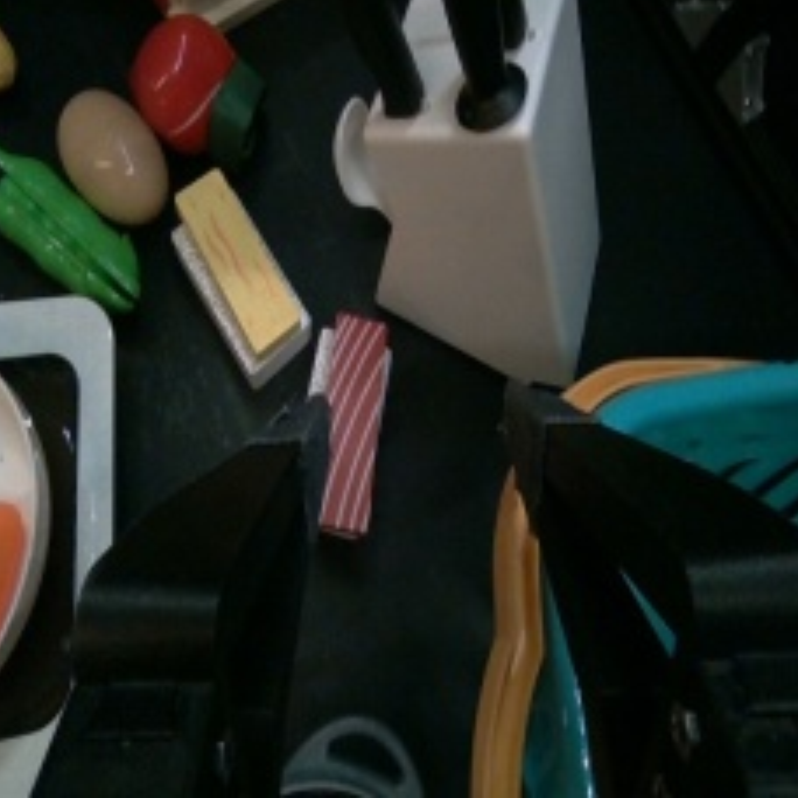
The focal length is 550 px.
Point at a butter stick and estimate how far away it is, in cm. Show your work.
Pixel: (243, 271)
Endpoints: (199, 300), (271, 257)
Apparent size = √((271 - 199)² + (300 - 257)²) = 84 px
Real size ≈ 4.2 cm
Distance from the camera = focal length · real size / apparent size = 550 · 4.2 / 84 = 27.5 cm
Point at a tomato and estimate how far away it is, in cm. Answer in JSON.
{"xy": [180, 75], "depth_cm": 28.9}
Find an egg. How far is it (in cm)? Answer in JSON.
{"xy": [106, 152], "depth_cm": 27.7}
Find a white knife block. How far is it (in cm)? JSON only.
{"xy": [491, 166], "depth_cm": 19.5}
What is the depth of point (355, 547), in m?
0.264
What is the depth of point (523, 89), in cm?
18.2
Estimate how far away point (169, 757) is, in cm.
6.6
